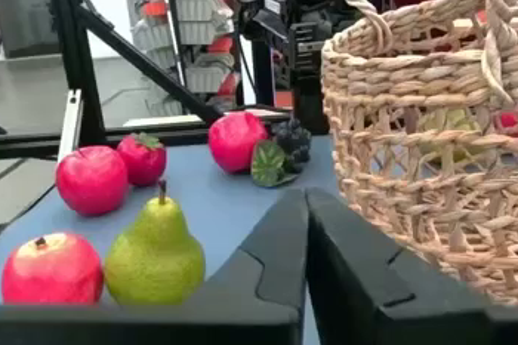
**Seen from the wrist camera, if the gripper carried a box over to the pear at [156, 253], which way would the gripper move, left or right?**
left

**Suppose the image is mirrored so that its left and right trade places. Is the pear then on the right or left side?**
right

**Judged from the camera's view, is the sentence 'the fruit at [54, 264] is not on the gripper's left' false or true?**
false

